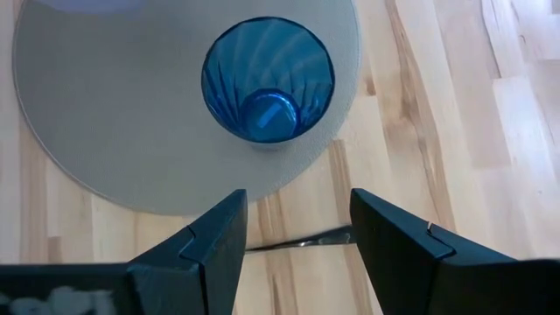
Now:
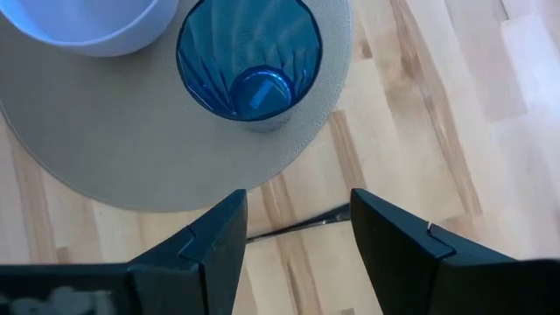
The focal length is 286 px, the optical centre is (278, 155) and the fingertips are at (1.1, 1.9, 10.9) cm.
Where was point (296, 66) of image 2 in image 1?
[305, 94]
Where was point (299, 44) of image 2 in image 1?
[312, 76]
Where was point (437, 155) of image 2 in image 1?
[425, 193]
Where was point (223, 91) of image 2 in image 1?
[234, 106]
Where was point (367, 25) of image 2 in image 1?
[374, 65]
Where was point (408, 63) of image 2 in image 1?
[407, 105]
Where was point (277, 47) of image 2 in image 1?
[291, 75]
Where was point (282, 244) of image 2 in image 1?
[270, 260]
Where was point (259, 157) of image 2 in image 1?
[259, 173]
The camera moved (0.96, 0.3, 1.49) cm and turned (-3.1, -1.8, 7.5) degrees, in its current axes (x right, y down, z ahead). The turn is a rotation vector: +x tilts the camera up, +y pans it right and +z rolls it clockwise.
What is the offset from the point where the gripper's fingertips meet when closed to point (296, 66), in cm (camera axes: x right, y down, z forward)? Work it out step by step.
Same point in image 1: (305, 94)
Lens distortion: small
Without the rotation = (305, 94) rotated by (3.1, 1.8, -7.5) degrees = (305, 74)
Parallax in x = 305 − 296 = 9 px, too small to triangulate
Depth by eye ≈ 23.7 cm
Right of the camera = (x − centre x) × depth ÷ focal length = (296 − 278) × 23.7 ÷ 286 = 1.5 cm
Down from the camera = (y − centre y) × depth ÷ focal length = (66 − 155) × 23.7 ÷ 286 = -7.4 cm
Offset = (right, down, depth) − fingertips = (1.5, -7.4, 23.7) − (1.1, 1.9, 10.9) = (0.4, -9.3, 12.8) cm
Between the fingers? no
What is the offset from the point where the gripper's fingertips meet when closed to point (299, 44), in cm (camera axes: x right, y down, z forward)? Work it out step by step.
Same point in image 1: (312, 76)
Lens distortion: small
Without the rotation = (312, 76) rotated by (3.1, 1.8, -7.5) degrees = (310, 54)
Parallax in x = 310 − 299 = 11 px
Pixels from centre = 310 − 278 = 32 px
Depth = (focal length × move right − pixels from centre × move ahead) ÷ parallax = (286 × 0.96 − 32 × 1.49) ÷ 11 = (274.56 − 47.68) ÷ 11 = 226.88 ÷ 11 = 20.6 cm
Right of the camera = (x − centre x) × depth ÷ focal length = (299 − 278) × 20.6 ÷ 286 = 1.5 cm
Down from the camera = (y − centre y) × depth ÷ focal length = (44 − 155) × 20.6 ÷ 286 = -8.0 cm
Offset = (right, down, depth) − fingertips = (1.5, -8.0, 20.6) − (1.1, 1.9, 10.9) = (0.4, -9.9, 9.7) cm
Between the fingers? no
